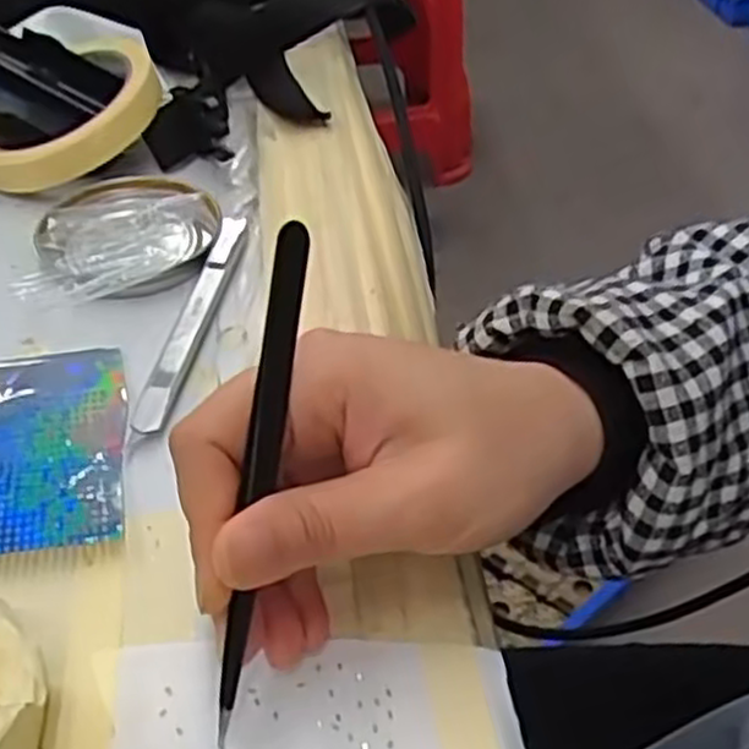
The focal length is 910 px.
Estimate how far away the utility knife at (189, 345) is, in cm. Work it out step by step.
Opposite edges: (242, 217), (132, 446)
Real size across the view ≈ 9.8 cm
Size in pixels = √((242 − 132)² + (446 − 217)²) = 254 px
Distance from the camera = focal length × real size ÷ size in pixels = 910 × 9.8 ÷ 254 = 35.1 cm
